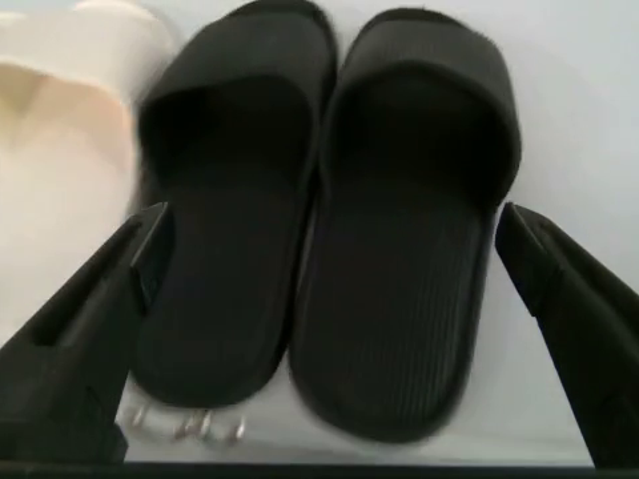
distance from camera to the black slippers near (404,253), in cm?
It's roughly 22.9 cm from the lens.
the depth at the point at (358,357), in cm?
Estimated at 21.2 cm.
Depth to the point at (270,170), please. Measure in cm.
Around 25.2 cm.
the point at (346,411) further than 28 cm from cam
no
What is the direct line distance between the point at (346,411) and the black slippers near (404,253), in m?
~0.084 m
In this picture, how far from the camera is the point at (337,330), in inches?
Roughly 8.6 in from the viewpoint.
